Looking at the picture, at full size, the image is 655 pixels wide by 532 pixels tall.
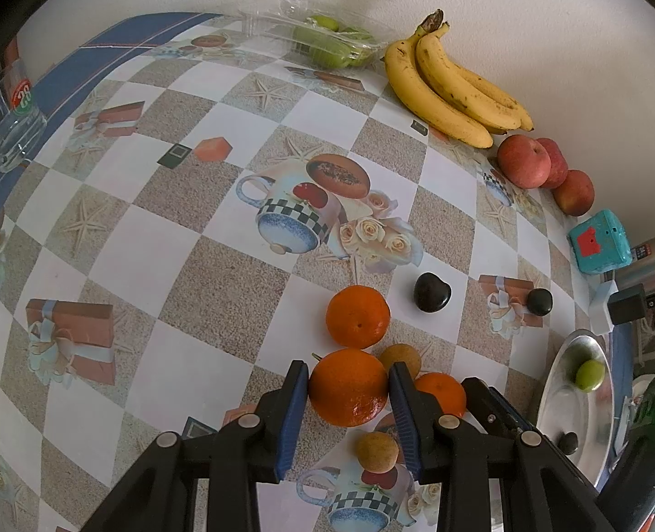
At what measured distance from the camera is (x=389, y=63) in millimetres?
259

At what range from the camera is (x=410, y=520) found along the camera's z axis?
0.130 m

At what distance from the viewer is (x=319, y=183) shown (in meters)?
0.210

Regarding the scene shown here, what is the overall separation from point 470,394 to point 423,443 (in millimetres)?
115

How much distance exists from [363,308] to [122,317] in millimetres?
149

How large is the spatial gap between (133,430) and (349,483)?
138 mm

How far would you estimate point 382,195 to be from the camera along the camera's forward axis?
0.221m

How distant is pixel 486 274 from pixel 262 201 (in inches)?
7.78

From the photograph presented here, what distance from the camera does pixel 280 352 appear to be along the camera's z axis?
0.159 meters

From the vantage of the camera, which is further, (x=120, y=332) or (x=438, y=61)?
(x=438, y=61)

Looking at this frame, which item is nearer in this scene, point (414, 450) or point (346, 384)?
point (414, 450)

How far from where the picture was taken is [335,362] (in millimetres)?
112

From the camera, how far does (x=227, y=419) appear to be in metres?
0.135

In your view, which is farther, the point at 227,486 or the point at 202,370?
the point at 202,370

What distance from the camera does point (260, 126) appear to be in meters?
0.217

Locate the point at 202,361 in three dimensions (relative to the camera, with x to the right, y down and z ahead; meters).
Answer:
(-0.074, 0.054, 0.145)

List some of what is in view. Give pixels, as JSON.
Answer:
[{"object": "glass mug", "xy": [7, 125]}]

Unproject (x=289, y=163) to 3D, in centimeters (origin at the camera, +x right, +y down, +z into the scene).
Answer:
(-3.1, -8.1, 21.0)
